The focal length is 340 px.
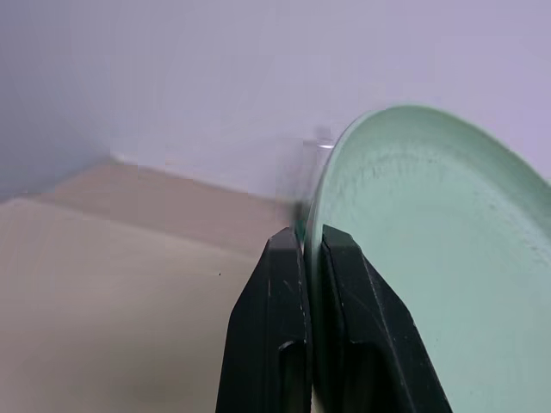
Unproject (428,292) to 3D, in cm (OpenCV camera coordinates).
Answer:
(6.2, 3.4, 13.7)

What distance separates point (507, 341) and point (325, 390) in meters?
0.12

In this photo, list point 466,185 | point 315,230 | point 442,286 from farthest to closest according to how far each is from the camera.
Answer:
point 466,185 > point 442,286 > point 315,230

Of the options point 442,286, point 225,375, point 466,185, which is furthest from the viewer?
point 466,185

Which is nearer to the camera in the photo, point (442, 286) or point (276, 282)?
point (276, 282)

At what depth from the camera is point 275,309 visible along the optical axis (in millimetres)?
64

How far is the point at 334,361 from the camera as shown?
6.5 centimetres

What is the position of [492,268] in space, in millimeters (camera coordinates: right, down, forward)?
(108, 30, 169)

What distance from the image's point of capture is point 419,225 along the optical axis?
153 mm

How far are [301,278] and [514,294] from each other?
0.15 m

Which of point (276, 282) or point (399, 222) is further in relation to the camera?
point (399, 222)

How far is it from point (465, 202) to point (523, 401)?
0.09 metres

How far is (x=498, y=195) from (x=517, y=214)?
1.6 centimetres

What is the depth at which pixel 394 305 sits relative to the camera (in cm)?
6.6

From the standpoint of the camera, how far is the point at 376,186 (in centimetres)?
14.5

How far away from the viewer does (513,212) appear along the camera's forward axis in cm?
19.1

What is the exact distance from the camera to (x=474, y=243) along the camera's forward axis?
0.17 m

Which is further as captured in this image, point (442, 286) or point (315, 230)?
point (442, 286)

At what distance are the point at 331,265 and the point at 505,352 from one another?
0.12 meters

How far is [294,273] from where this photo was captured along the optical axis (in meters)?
0.07

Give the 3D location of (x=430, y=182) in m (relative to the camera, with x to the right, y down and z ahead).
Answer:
(0.076, -0.012, 0.168)

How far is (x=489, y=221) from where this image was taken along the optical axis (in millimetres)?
182
